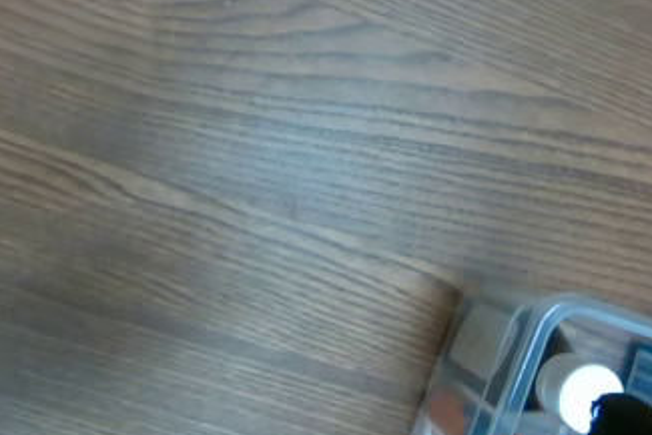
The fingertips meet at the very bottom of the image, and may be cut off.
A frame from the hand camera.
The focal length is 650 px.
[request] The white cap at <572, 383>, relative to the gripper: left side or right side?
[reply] Right
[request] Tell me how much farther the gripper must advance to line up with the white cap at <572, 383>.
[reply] 13.5 cm
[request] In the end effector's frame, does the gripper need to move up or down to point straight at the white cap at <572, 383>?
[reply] Down
